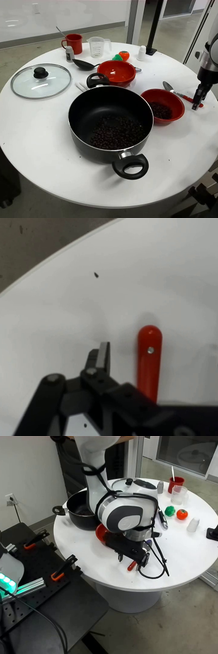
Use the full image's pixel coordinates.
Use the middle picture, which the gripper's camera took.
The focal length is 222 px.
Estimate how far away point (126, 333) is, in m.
0.17
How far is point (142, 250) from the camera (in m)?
0.16
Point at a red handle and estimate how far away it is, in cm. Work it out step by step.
Position in the image: (149, 363)
Endpoints: (136, 363), (160, 364)
Size in pixels = √((160 − 136)² + (364 − 363)²) = 24 px
True size ≈ 1.7 cm
Distance from the camera = focal length × true size / size in pixels = 222 × 1.7 / 24 = 15.7 cm
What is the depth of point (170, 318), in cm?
16.6
